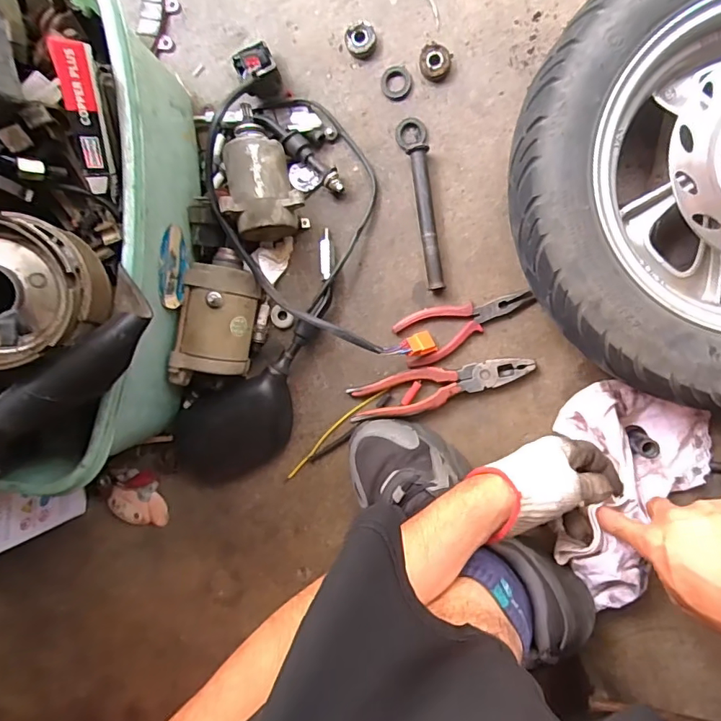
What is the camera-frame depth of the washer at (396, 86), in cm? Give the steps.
Opposite edges: (396, 65), (396, 101)
True span across the view ≈ 3.7 cm
Span in the image = 101 - 65 = 36 px
Focal length ≈ 480 px
Distance from the camera = focal length · true span / span in the image = 480 · 3.7 / 36 = 49.3 cm
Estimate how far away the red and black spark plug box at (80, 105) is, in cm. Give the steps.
Opposite edges: (68, 38), (114, 196)
True span across the view ≈ 12.0 cm
Span in the image = √((114 - 68)² + (196 - 38)²) = 165 px
Distance from the camera = focal length · true span / span in the image = 480 · 12.0 / 165 = 34.9 cm
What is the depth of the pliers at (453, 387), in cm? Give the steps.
Opposite edges: (360, 412), (531, 372)
True span across the view ≈ 18.1 cm
Span in the image = √((531 - 360)² + (412 - 372)²) = 176 px
Distance from the camera = focal length · true span / span in the image = 480 · 18.1 / 176 = 49.4 cm
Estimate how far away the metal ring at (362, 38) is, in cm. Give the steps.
Opposite edges: (361, 21), (361, 60)
True span across the view ≈ 4.0 cm
Span in the image = 60 - 21 = 39 px
Distance from the camera = focal length · true span / span in the image = 480 · 4.0 / 39 = 49.2 cm
